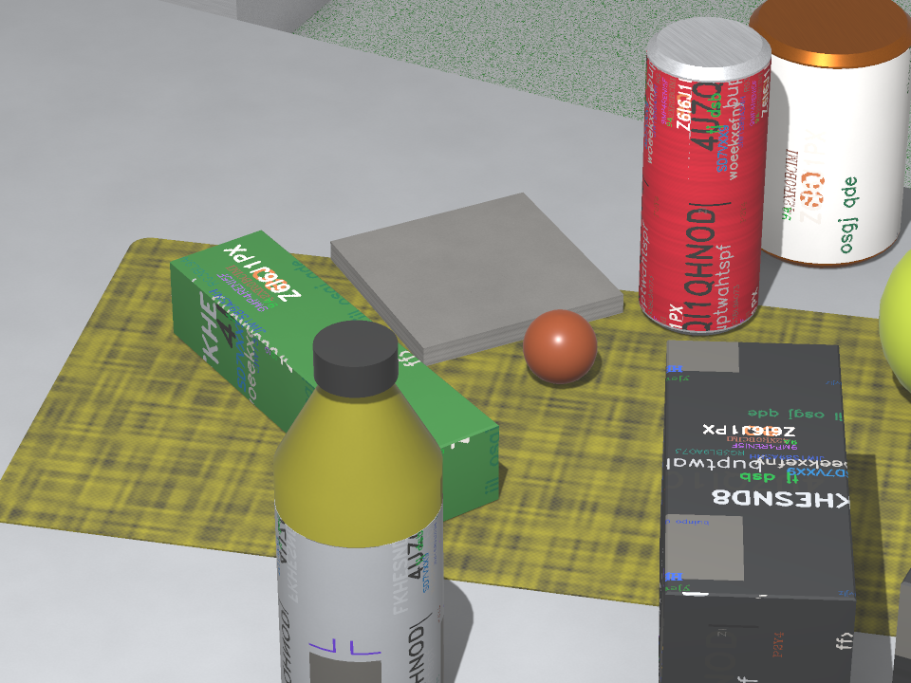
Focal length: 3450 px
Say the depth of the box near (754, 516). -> about 4.1 feet
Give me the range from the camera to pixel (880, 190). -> about 5.1 feet
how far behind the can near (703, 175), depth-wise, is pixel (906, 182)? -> about 5.5 feet
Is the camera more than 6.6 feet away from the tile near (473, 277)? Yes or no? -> no
